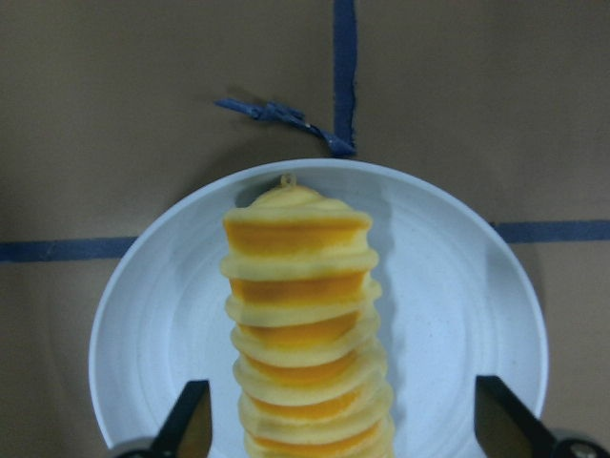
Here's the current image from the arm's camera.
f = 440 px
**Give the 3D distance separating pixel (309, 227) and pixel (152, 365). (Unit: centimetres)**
11.4cm.

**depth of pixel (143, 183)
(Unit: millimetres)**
202mm.

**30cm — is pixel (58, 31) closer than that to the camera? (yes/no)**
Yes.

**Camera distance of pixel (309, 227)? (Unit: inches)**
6.4in.

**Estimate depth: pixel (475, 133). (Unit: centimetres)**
19.5cm.

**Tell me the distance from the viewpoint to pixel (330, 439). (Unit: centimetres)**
17.3cm.

